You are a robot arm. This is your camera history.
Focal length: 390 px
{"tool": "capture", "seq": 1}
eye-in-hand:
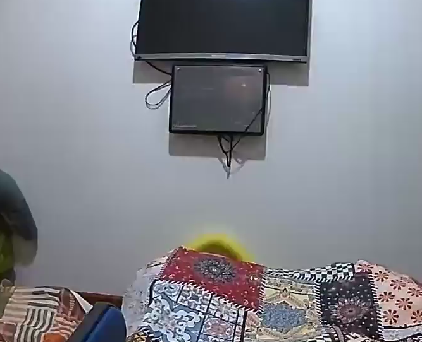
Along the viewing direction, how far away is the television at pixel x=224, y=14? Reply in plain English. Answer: Depth: 156 centimetres.
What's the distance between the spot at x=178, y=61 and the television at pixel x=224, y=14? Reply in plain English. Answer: Around 27 centimetres, point to point.
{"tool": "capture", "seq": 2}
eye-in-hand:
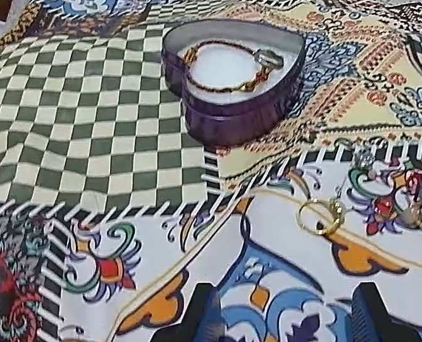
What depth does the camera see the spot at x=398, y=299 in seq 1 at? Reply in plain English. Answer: It's roughly 82 centimetres from the lens.
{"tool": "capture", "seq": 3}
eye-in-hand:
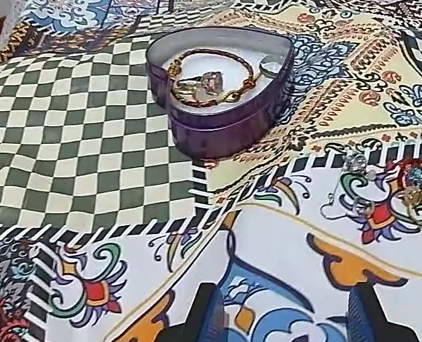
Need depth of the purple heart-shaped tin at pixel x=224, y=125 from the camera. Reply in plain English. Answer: Estimated at 22 centimetres.
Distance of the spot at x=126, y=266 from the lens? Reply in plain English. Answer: The camera is 18 centimetres from the spot at x=126, y=266.
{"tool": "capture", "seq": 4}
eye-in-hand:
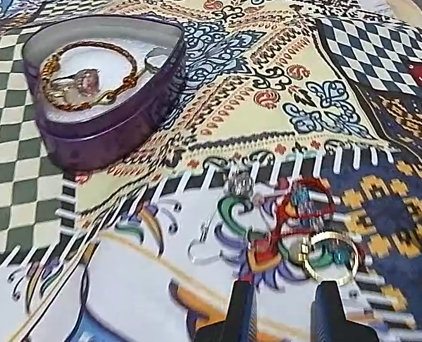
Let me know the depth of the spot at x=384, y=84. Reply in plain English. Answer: That's 26 centimetres.
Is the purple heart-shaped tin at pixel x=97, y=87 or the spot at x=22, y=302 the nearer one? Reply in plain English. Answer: The spot at x=22, y=302 is nearer the lens.
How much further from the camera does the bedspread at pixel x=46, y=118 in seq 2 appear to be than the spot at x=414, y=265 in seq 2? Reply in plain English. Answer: 11 centimetres.
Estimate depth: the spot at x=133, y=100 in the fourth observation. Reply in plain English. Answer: Maybe 19 centimetres.
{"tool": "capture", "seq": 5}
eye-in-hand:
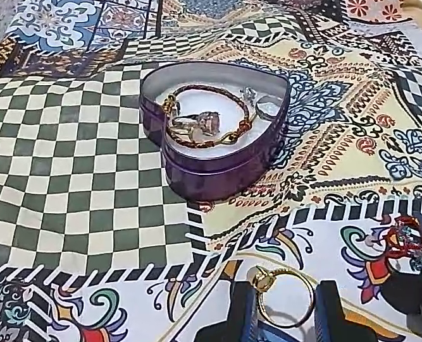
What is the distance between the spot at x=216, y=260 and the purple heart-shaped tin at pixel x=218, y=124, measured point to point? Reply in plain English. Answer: Roughly 9 centimetres.
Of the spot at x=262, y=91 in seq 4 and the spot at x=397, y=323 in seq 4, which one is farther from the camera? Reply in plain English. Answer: The spot at x=262, y=91 in seq 4 lies farther out.
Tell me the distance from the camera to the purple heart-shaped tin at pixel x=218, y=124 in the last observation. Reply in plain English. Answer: 24 centimetres, roughly.
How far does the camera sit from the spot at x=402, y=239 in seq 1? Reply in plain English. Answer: Roughly 162 centimetres from the viewpoint.
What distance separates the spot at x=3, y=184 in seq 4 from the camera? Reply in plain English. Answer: Estimated at 19 centimetres.
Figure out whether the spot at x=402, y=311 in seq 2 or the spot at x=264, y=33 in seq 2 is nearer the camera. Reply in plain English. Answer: The spot at x=402, y=311 in seq 2 sits closer.
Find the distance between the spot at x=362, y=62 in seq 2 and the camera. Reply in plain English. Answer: About 26 centimetres from the camera.
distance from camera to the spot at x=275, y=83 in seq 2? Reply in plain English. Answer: The spot at x=275, y=83 in seq 2 sits about 23 centimetres away.
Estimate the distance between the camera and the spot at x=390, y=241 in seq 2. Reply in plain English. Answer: The depth is 16 centimetres.
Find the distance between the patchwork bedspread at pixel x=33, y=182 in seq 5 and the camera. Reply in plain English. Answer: Depth: 23 centimetres.
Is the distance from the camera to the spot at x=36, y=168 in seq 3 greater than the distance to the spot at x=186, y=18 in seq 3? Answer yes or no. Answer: no
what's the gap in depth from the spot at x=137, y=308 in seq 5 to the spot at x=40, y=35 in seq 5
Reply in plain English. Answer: That's about 26 centimetres.
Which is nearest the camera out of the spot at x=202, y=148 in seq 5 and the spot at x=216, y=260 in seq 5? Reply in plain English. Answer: The spot at x=216, y=260 in seq 5 sits closer.
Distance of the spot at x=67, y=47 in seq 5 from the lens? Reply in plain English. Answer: It's roughly 44 centimetres from the lens.
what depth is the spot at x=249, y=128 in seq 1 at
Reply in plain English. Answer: It's about 158 centimetres away.
